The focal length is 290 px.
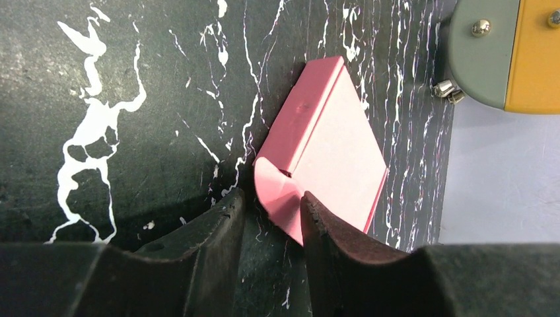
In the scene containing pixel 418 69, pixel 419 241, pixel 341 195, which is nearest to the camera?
pixel 341 195

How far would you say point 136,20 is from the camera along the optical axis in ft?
0.336

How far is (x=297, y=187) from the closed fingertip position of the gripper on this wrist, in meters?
0.015

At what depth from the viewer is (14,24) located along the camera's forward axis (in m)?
0.078

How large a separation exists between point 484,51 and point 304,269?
40.5 cm

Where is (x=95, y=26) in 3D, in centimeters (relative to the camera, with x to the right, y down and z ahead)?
(-5.9, -4.4, 9.3)

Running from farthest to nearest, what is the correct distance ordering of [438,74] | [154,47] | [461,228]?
[461,228] > [438,74] > [154,47]

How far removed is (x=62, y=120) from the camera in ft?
0.291

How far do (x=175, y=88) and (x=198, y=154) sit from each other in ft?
0.098

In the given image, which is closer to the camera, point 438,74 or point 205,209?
point 205,209

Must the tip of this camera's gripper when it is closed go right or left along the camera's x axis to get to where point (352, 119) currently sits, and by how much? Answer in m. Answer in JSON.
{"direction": "right", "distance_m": 0.055}

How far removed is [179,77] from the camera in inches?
4.64

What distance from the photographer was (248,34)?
144mm

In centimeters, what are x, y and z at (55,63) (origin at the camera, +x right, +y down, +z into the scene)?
(-6.7, -3.0, 8.6)

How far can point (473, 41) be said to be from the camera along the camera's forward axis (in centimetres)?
40.4

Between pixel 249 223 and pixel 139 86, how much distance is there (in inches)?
3.59

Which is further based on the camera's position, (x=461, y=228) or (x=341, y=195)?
(x=461, y=228)

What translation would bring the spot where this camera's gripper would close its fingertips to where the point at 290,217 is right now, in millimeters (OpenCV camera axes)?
(11, 12, 2)

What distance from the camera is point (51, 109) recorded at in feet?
0.283

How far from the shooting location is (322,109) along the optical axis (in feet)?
0.526

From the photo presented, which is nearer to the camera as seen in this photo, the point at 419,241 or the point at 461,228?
the point at 419,241

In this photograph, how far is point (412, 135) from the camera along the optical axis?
398 mm

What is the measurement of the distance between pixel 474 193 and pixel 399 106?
1.475 ft

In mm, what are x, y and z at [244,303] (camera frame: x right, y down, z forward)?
(-18, 82, 165)

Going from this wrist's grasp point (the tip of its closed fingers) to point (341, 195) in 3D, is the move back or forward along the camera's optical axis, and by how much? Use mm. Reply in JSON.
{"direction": "forward", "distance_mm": 44}

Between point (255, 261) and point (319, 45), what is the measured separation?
0.481 feet

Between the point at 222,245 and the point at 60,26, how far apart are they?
0.084 meters
